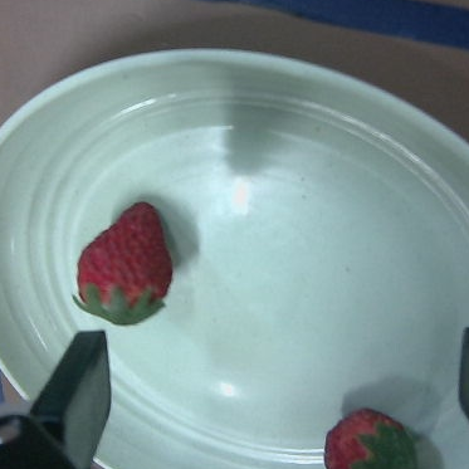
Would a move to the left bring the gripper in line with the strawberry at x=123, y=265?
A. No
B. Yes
B.

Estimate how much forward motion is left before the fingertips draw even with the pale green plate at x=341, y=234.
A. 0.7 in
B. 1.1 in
B.

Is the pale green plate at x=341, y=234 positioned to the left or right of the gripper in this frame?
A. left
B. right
B.

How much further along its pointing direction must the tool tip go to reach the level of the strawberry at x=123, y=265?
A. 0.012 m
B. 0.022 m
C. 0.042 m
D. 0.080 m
B.

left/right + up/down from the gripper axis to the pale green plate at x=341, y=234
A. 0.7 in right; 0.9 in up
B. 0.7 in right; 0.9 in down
A.

